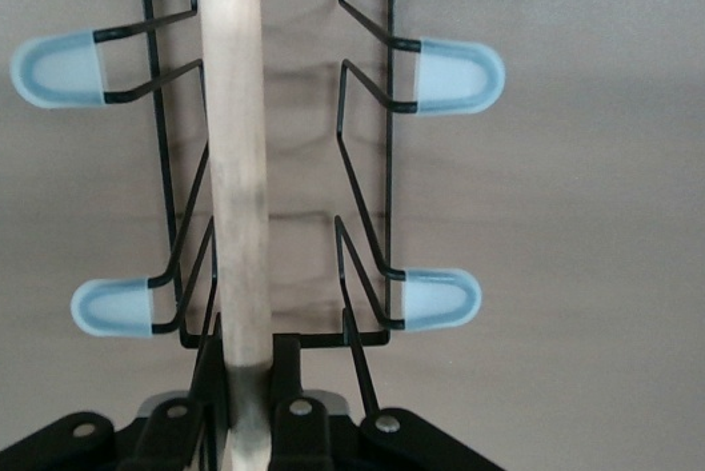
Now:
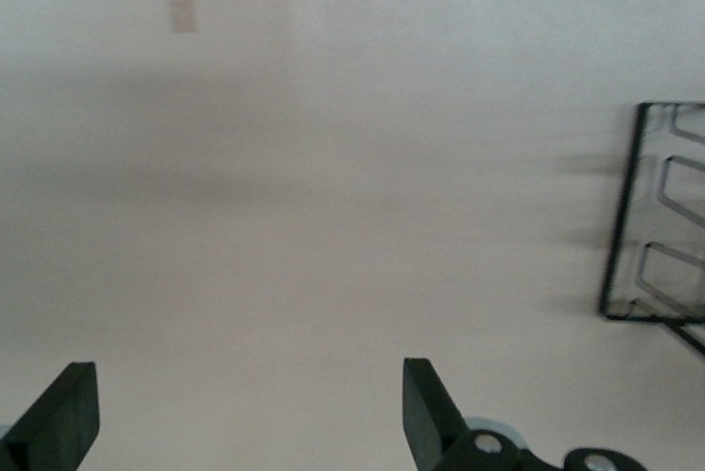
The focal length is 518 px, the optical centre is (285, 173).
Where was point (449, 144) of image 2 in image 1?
out of view
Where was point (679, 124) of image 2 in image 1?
out of view
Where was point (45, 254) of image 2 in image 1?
[104, 266]
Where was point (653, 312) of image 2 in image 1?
out of view
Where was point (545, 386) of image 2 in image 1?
out of view
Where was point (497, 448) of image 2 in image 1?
on the gripper
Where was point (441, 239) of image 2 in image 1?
out of view
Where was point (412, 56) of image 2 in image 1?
out of view
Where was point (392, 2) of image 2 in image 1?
out of view
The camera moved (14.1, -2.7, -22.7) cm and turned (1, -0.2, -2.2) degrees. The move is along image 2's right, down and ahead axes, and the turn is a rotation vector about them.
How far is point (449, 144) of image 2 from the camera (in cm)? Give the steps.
Match in image 1: out of view, so can't triangulate
Depth ≈ 49.8 cm
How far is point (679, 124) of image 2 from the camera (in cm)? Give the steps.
Match in image 1: out of view, so can't triangulate
Depth ≈ 48.3 cm
